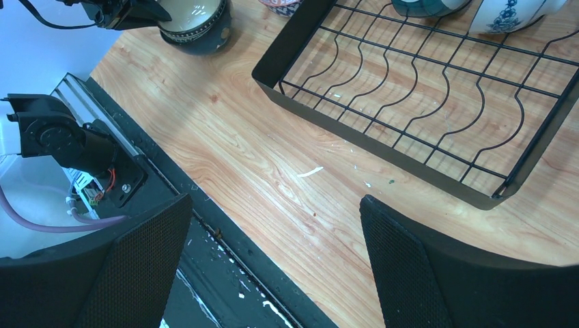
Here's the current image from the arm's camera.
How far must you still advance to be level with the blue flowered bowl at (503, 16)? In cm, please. For the fingertips to be even with the blue flowered bowl at (503, 16), the arm must advance 19.0 centimetres.
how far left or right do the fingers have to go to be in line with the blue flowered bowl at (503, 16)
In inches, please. With respect to the gripper tips, the lateral displacement of the blue flowered bowl at (503, 16) is 7.9 inches right.
